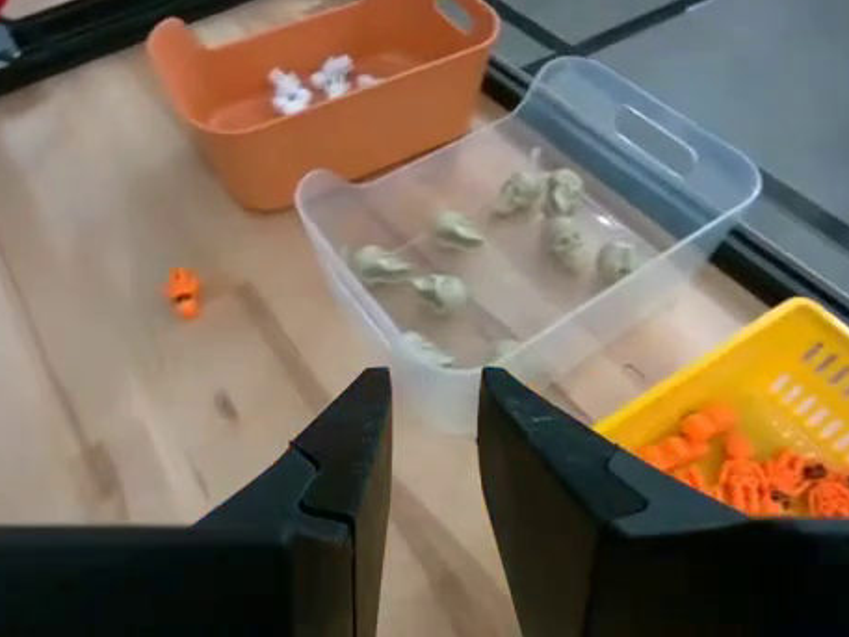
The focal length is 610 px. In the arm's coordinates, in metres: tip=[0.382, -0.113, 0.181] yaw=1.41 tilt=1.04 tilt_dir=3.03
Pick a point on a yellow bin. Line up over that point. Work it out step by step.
Yellow bin: at (827, 400)
Spot straight below the gripper: (453, 623)
Gap right in the image ≈ 0.176 m
Gap up in the image ≈ 0.083 m
Image right, in the arm's axes = (cos(yaw), sin(yaw)) = (cos(1.41), sin(1.41)) = (0.160, 0.987)
Image up, in the arm's axes = (-sin(yaw), cos(yaw)) = (-0.987, 0.160)
Move = gap right * image right + gap up * image up = 0.176 * (0.160, 0.987) + 0.083 * (-0.987, 0.160) = (-0.054, 0.187) m
Goal = tip + move = (0.382, -0.113) + (-0.054, 0.187) = (0.328, 0.074) m
Length of the move = sqrt((-0.054)^2 + 0.187^2) = 0.195 m
Lined up before the move (within 0.02 m)? 0.195 >= 0.02, so no
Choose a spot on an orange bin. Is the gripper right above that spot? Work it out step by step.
Orange bin: at (415, 32)
Spot straight below the gripper: (453, 623)
Gap right in the image ≈ -0.002 m
Gap up in the image ≈ 0.394 m
Image right, in the arm's axes = (cos(yaw), sin(yaw)) = (cos(1.41), sin(1.41)) = (0.160, 0.987)
Image up, in the arm's axes = (-sin(yaw), cos(yaw)) = (-0.987, 0.160)
Move = gap right * image right + gap up * image up = -0.002 * (0.160, 0.987) + 0.394 * (-0.987, 0.160) = (-0.389, 0.061) m
Goal = tip + move = (0.382, -0.113) + (-0.389, 0.061) = (-0.007, -0.052) m
Length of the move = sqrt((-0.389)^2 + 0.061^2) = 0.394 m
Lined up (within 0.02 m)? 0.394 >= 0.02, so no
